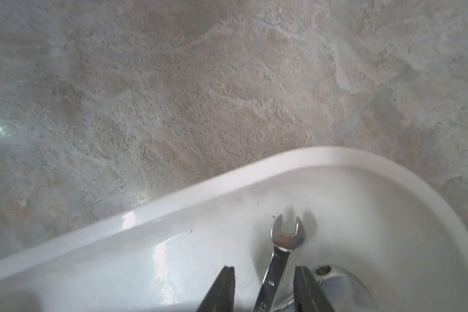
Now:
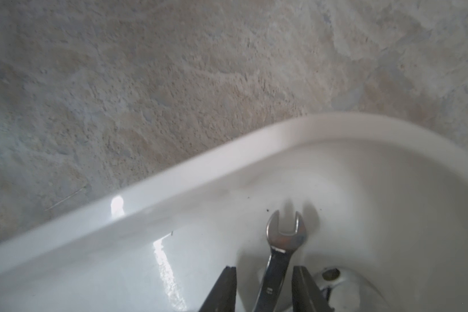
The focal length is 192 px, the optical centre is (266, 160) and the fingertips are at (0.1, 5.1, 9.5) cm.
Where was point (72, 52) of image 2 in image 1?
[121, 77]
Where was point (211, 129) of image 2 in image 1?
[229, 145]
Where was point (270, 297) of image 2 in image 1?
[271, 289]
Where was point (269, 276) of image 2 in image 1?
[271, 271]
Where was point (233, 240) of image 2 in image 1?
[242, 239]
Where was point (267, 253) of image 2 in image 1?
[271, 251]
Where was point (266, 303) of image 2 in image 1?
[268, 293]
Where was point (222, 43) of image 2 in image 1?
[242, 74]
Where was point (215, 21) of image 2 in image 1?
[238, 57]
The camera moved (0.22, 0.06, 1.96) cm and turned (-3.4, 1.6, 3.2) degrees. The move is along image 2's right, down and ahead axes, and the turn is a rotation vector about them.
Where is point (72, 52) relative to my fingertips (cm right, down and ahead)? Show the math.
Same point in image 1: (121, 77)
Lens distortion: small
Corrected for the turn = (121, 77) rotated by (3.4, -1.6, -3.2) degrees = (103, 70)
Parallax in x = 103 − 72 = 31 px
Pixels from centre = 103 − 266 = -163 px
Depth = (focal length × move right − pixels from centre × move ahead) ÷ parallax = (192 × 0.22 − (-163) × 1.96) ÷ 31 = (42.24 − (-319.48)) ÷ 31 = 361.72 ÷ 31 = 11.7 cm
Right of the camera ≈ -11.8 cm
Down from the camera ≈ -6.2 cm
Offset = (right, down, depth) − fingertips = (-11.8, -6.2, 11.7) − (0.1, 5.1, 9.5) = (-11.9, -11.3, 2.2) cm
Between the fingers? no
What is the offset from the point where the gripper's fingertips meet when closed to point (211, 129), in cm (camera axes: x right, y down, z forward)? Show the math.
Same point in image 1: (229, 145)
Lens distortion: small
Corrected for the turn = (229, 145) rotated by (3.4, -1.6, -3.2) degrees = (222, 136)
Parallax in x = 222 − 211 = 11 px
Pixels from centre = 222 − 266 = -44 px
Depth = (focal length × move right − pixels from centre × move ahead) ÷ parallax = (192 × 0.22 − (-44) × 1.96) ÷ 11 = (42.24 − (-86.24)) ÷ 11 = 128.48 ÷ 11 = 11.7 cm
Right of the camera ≈ -3.3 cm
Down from the camera ≈ -1.7 cm
Offset = (right, down, depth) − fingertips = (-3.3, -1.7, 11.7) − (0.1, 5.1, 9.5) = (-3.4, -6.8, 2.2) cm
Between the fingers? no
